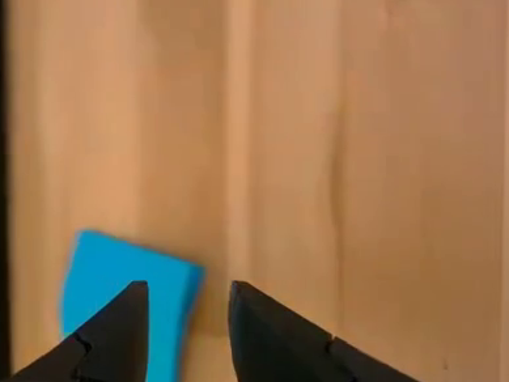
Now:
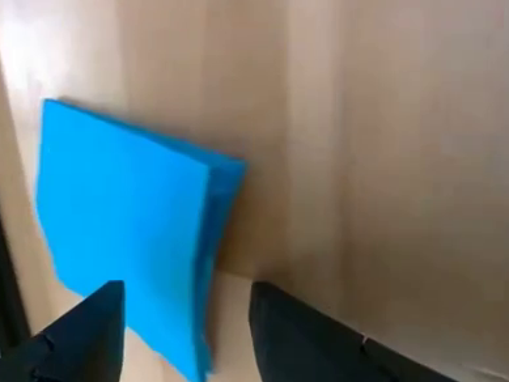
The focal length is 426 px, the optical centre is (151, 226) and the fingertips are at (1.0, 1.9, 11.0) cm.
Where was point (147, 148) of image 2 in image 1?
[149, 257]
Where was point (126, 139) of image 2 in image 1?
[136, 252]
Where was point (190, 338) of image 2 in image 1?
[171, 377]
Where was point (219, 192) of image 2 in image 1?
[194, 280]
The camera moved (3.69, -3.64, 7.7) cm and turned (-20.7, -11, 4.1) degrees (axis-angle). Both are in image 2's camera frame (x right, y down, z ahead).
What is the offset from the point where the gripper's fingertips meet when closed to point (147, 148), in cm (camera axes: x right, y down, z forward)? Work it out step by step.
In image 1: (149, 257)
Lens distortion: small
With the camera's turn undone = (149, 257) rotated by (20.7, 11, -4.1) degrees = (231, 95)
Parallax in x = 231 - 147 = 84 px
Pixels from centre = 231 - 151 = 80 px
Depth = (focal length × move right - pixels from centre × move ahead) / parallax = (426 × 3.69 - 80 × 7.7) / 84 = (1571.94 - 616) / 84 = 955.94 / 84 = 11.4 cm
Right of the camera = (x - centre x) × depth / focal length = (147 - 151) × 11.4 / 426 = -0.1 cm
Down from the camera = (y - centre y) × depth / focal length = (148 - 226) × 11.4 / 426 = -2.1 cm
Offset = (right, down, depth) - fingertips = (-0.1, -2.1, 11.4) - (1.0, 1.9, 11.0) = (-1.1, -4.0, 0.4) cm
Would the fingertips close on that exact spot? no
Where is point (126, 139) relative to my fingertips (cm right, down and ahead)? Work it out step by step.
In image 1: (136, 252)
Lens distortion: small
With the camera's turn undone = (136, 252) rotated by (20.7, 11, -4.1) degrees = (217, 91)
Parallax in x = 217 - 126 = 91 px
Pixels from centre = 217 - 151 = 66 px
Depth = (focal length × move right - pixels from centre × move ahead) / parallax = (426 × 3.69 - 66 × 7.7) / 91 = (1571.94 - 508.2) / 91 = 1063.74 / 91 = 11.7 cm
Right of the camera = (x - centre x) × depth / focal length = (126 - 151) × 11.7 / 426 = -0.7 cm
Down from the camera = (y - centre y) × depth / focal length = (139 - 226) × 11.7 / 426 = -2.4 cm
Offset = (right, down, depth) - fingertips = (-0.7, -2.4, 11.7) - (1.0, 1.9, 11.0) = (-1.7, -4.3, 0.7) cm
Would the fingertips close on that exact spot? no
